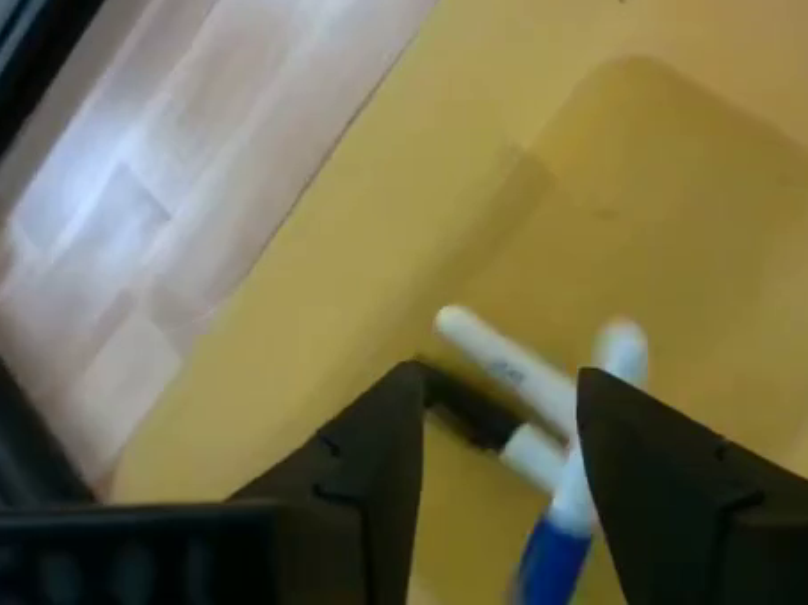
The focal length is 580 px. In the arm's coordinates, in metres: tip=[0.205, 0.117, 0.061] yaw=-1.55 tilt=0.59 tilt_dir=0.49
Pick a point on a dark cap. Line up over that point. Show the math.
Dark cap: at (477, 411)
Where the gripper would land: (547, 390)
Error right in the picture ≈ -0.022 m
Error up in the picture ≈ -0.007 m
Picture right, in the arm's axes = (cos(yaw), sin(yaw)) = (cos(-1.55), sin(-1.55)) = (0.021, -1.000)
Picture up, in the arm's axes = (-sin(yaw), cos(yaw)) = (1.000, 0.021)
Move = error right × picture right + error up × picture up = -0.022 × (0.021, -1.000) + (-0.007) × (1.000, 0.021) = (-0.007, 0.022) m
Target = tip + move = (0.205, 0.117) + (-0.007, 0.022) = (0.198, 0.139) m
Length of the move = √((-0.007)² + 0.022²) = 0.023 m
Lined up before the move (within 0.02 m)? 0.023 ≥ 0.02, so no
